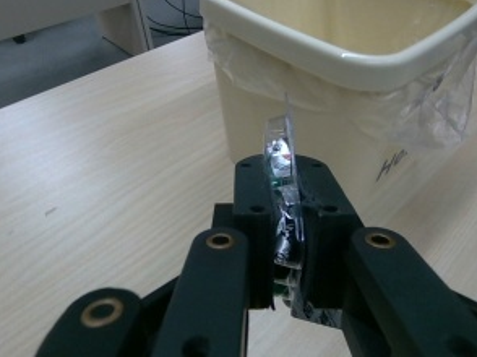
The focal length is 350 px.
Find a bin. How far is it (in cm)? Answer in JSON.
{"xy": [341, 68], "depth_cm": 17.9}
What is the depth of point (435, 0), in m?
0.268
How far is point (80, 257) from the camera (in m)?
0.266
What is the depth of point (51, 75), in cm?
182.2
